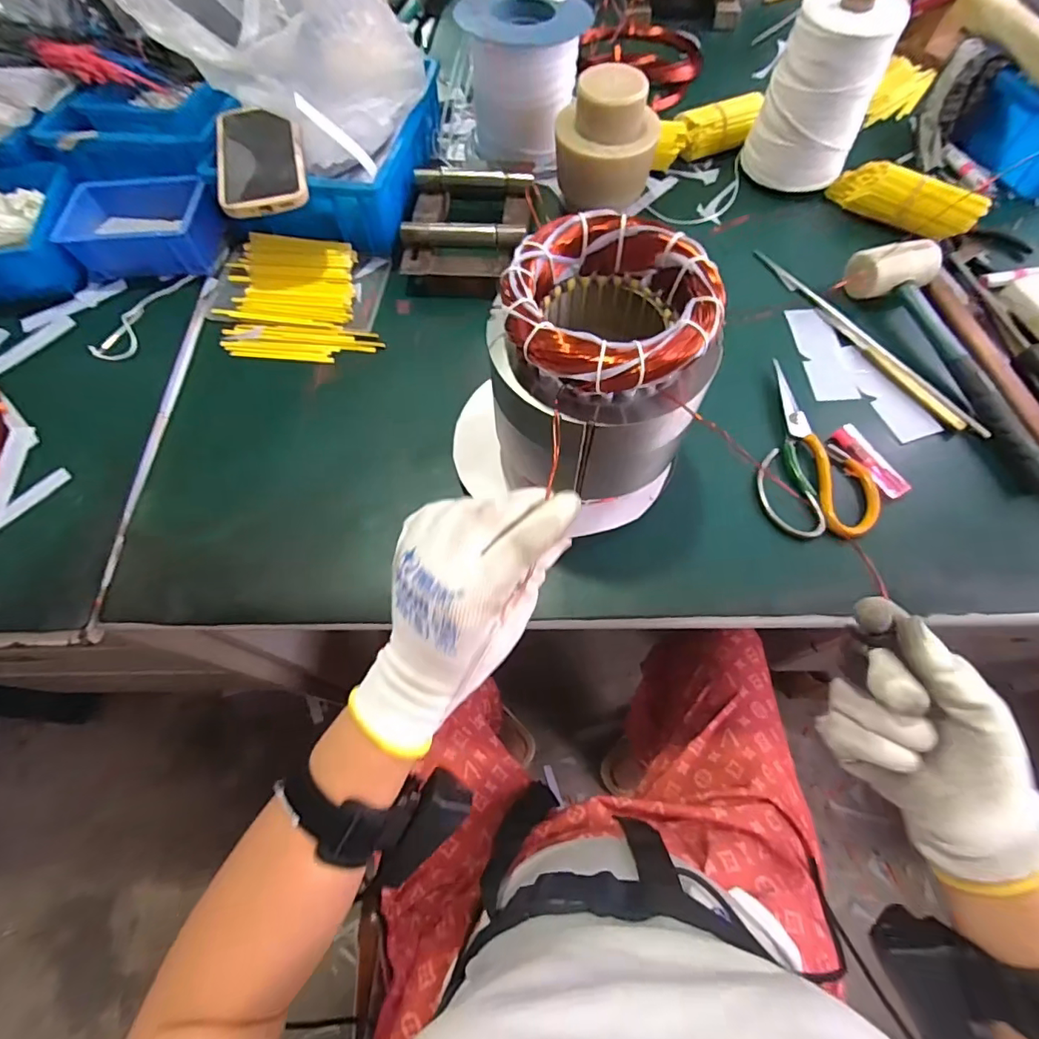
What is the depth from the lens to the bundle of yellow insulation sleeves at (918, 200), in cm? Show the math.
Edges: (840, 176), (978, 223)
Real size across the view: about 16.6 cm
Size in pixels = sqrt((978 - 840)^2 + (223 - 176)^2) = 146 px
Focal length: about 510 px
Depth = focal length * real size / size in pixels = 510 * 16.6 / 146 = 58.0 cm
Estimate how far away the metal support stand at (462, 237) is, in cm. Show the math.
Edges: (401, 226), (533, 225)
Real size across the view: about 14.7 cm
Size in pixels = sqrt((533 - 401)^2 + (226 - 225)^2) = 132 px
Depth = focal length * real size / size in pixels = 510 * 14.7 / 132 = 56.8 cm
